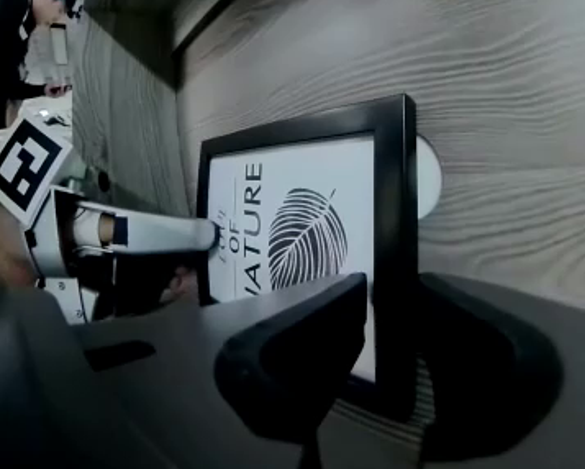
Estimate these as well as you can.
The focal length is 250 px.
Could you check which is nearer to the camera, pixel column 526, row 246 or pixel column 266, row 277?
pixel column 526, row 246

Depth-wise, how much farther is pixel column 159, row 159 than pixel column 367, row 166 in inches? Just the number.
8.5

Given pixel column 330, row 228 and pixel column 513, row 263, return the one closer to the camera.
pixel column 513, row 263

